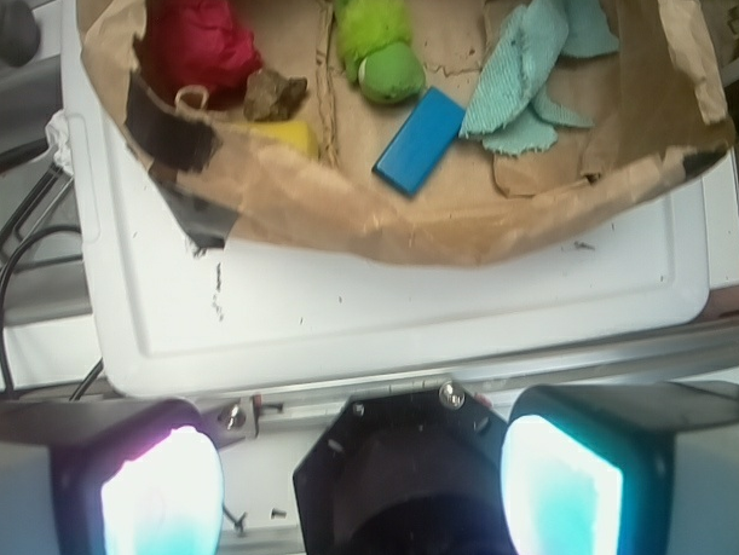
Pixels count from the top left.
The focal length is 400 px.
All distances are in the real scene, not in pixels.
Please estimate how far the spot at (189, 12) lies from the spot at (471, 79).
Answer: 182 millimetres
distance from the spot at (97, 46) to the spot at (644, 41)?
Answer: 273 millimetres
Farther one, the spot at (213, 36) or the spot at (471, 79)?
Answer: the spot at (471, 79)
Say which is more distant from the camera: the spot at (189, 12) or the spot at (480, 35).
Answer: the spot at (480, 35)
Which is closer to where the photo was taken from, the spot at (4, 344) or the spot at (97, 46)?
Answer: the spot at (97, 46)
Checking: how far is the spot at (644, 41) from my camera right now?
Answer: 218 millimetres
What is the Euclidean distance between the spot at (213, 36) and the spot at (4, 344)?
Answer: 298 millimetres
